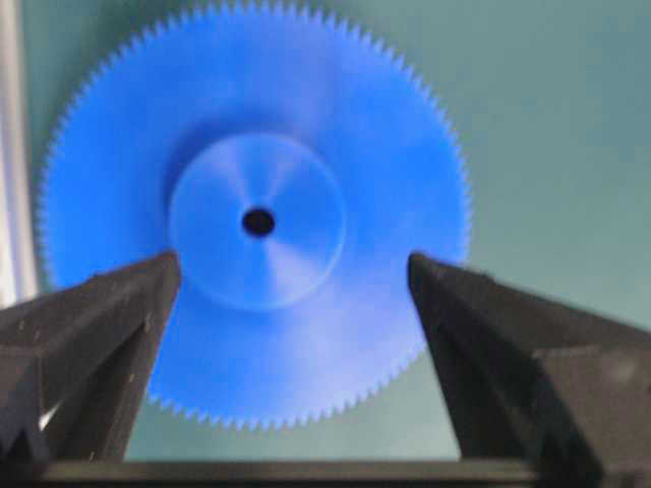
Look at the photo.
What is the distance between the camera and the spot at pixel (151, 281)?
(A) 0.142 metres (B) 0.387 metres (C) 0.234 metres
(A)
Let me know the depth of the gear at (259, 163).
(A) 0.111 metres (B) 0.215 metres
(B)
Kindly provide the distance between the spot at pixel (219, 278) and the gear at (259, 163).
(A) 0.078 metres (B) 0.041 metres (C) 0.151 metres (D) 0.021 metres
(B)
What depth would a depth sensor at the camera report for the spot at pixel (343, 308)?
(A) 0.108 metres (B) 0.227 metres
(B)
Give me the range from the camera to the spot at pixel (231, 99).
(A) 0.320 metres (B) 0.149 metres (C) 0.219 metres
(C)
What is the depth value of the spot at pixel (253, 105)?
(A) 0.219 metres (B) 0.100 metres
(A)
